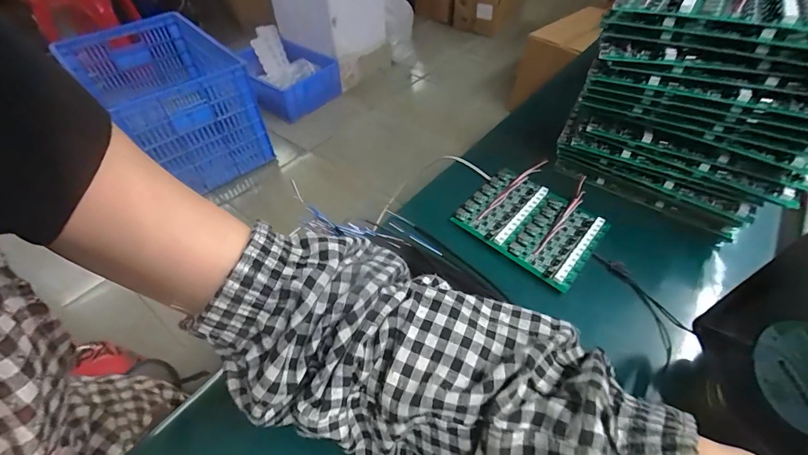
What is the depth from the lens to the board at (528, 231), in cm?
37.7
